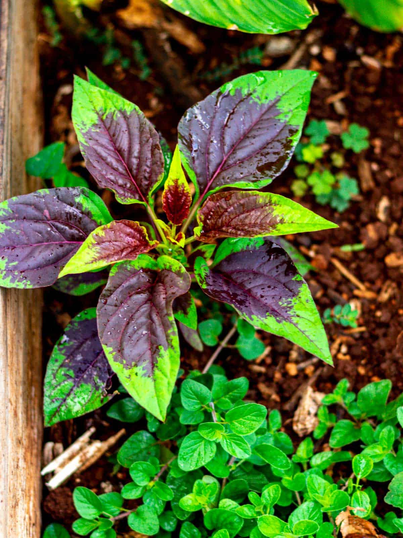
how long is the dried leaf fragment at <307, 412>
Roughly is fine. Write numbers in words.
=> Three centimetres
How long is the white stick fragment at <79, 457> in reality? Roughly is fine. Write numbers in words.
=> Five centimetres
